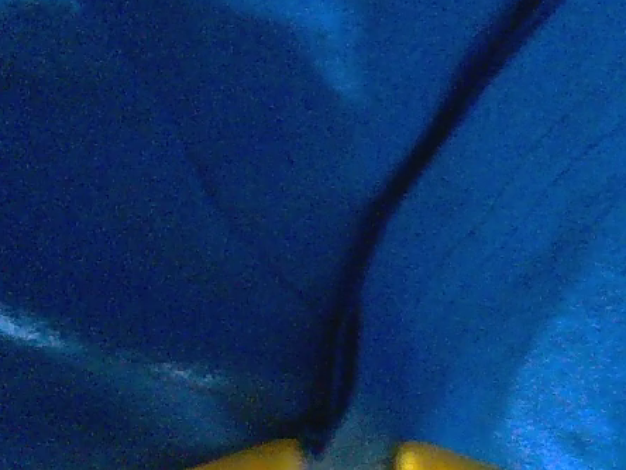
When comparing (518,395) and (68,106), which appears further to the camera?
(518,395)

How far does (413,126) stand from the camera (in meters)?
0.083

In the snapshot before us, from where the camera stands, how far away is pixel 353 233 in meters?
0.086

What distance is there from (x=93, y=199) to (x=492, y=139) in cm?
6.1

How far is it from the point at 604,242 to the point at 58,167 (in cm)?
9.4

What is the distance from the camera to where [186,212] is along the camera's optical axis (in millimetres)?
82

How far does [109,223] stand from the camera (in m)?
0.081

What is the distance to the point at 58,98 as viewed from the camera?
7.4 centimetres

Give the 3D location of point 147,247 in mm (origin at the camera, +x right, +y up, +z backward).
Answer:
(-23, -2, -79)

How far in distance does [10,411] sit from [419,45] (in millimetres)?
80

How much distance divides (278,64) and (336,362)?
4.8cm

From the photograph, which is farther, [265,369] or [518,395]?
[518,395]

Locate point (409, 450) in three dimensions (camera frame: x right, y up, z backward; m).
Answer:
(0.015, -0.033, -0.081)

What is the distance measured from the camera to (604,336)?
110 millimetres

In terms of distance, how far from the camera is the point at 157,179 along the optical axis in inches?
3.19

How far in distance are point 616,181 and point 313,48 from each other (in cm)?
6.1

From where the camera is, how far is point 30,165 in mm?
76

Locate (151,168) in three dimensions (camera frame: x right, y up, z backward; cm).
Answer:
(-2.3, 0.9, -8.1)

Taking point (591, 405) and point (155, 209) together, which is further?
point (591, 405)

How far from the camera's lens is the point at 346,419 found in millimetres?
92

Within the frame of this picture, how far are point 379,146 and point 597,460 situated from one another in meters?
0.102
